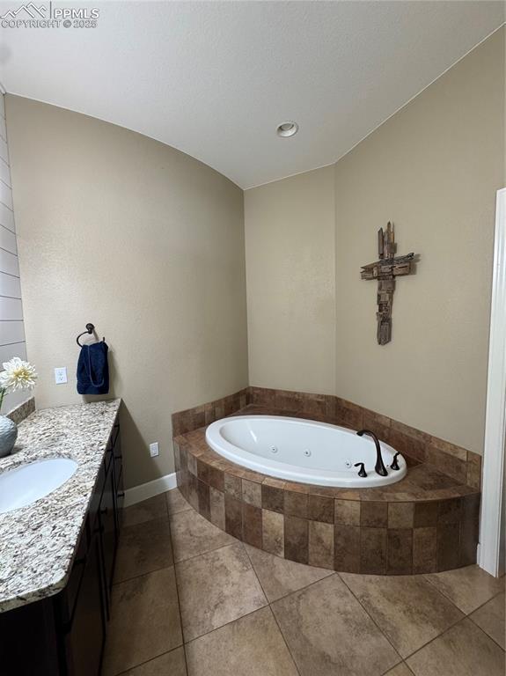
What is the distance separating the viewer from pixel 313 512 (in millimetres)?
1542

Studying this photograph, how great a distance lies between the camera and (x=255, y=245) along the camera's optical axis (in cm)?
289

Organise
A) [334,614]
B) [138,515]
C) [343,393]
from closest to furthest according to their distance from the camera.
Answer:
[334,614], [138,515], [343,393]

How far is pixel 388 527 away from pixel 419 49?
8.40ft

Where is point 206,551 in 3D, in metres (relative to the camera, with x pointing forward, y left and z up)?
(1.71, 0.29, -1.34)

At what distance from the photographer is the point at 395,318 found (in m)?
1.99

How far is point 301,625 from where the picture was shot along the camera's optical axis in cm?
129

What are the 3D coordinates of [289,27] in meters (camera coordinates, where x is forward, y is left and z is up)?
(1.31, -0.17, 1.50)

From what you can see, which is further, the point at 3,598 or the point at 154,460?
the point at 154,460

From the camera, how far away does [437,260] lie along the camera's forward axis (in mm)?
1687

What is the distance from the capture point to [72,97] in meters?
1.70

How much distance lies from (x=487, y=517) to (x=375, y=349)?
1172 mm

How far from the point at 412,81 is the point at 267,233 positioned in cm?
152

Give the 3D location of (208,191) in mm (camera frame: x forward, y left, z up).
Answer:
(2500, 413, 1348)

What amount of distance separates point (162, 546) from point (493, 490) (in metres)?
1.98

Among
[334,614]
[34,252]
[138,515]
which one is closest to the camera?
[334,614]

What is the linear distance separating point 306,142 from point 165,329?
1.90 m

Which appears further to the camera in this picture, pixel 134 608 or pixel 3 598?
pixel 134 608

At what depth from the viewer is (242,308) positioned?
9.53 feet

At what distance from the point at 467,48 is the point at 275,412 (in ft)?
9.20

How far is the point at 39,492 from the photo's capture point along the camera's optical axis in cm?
116

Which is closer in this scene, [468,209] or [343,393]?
[468,209]

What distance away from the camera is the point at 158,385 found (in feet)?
7.39
